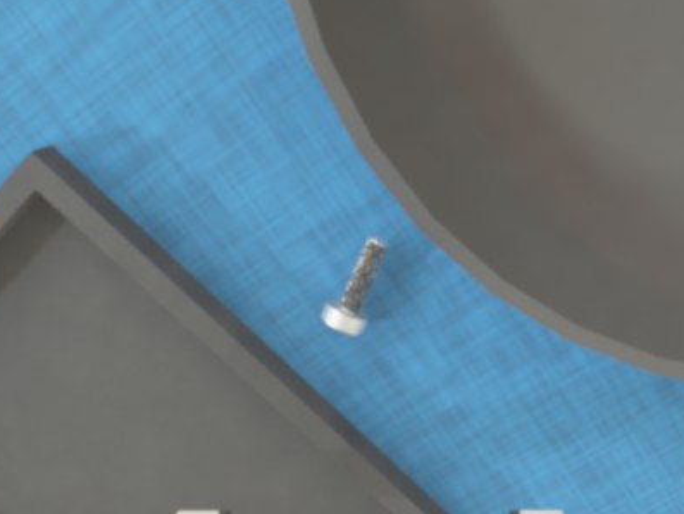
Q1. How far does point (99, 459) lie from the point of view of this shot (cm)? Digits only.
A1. 18.5

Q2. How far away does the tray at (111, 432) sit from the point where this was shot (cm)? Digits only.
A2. 18.3

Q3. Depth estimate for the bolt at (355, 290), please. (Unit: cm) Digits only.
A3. 16.8

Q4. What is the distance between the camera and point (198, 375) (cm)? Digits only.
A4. 17.8

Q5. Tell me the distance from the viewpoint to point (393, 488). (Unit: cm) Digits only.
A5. 17.5

